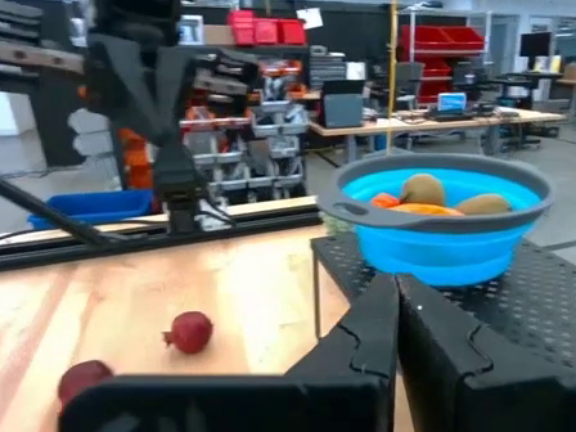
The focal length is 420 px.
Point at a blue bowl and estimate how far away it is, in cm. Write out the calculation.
Position in the image: (450, 250)
Edges: (346, 220), (534, 220)
Size in the image = 534 - 346 = 188 px
True size ≈ 14.2 cm
Distance from the camera = focal length × true size / size in the image = 420 × 14.2 / 188 = 31.7 cm
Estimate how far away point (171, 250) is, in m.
0.749
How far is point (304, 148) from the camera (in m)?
2.448
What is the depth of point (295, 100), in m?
2.403
